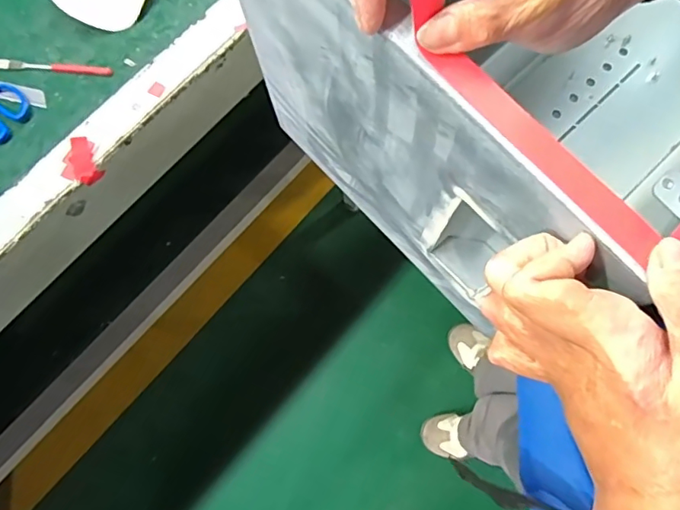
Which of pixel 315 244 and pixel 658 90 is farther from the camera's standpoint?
pixel 315 244

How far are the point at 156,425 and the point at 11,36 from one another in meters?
0.85

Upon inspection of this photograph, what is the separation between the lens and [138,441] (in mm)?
1166

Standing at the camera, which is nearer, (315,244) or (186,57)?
(186,57)

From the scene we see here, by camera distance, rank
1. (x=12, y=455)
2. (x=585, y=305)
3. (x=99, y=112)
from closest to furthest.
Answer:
(x=585, y=305) → (x=99, y=112) → (x=12, y=455)

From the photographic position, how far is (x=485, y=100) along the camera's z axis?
22.3 cm

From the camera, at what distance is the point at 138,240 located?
4.027 feet

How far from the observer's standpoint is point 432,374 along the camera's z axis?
3.978 feet

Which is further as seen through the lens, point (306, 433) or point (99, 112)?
point (306, 433)

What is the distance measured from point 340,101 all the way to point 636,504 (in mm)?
269

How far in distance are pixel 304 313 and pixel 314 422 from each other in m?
0.25

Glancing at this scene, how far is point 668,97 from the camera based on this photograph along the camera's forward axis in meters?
0.56

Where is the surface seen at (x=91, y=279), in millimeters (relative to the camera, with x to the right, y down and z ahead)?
(-549, 54, 1217)

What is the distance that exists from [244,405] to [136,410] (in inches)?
8.78

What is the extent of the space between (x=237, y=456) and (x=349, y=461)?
0.813 ft

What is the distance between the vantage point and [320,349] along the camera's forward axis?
122.4cm

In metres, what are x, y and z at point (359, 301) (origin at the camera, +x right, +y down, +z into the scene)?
(0.046, 0.107, 1.239)

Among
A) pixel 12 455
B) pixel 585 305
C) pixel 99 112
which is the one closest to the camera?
pixel 585 305

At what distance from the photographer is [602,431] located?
0.21 metres

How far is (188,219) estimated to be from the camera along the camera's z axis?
49.49 inches

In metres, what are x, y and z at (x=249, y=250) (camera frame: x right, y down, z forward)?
(-0.202, -0.012, 1.210)

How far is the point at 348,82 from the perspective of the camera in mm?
312

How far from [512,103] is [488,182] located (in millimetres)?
46
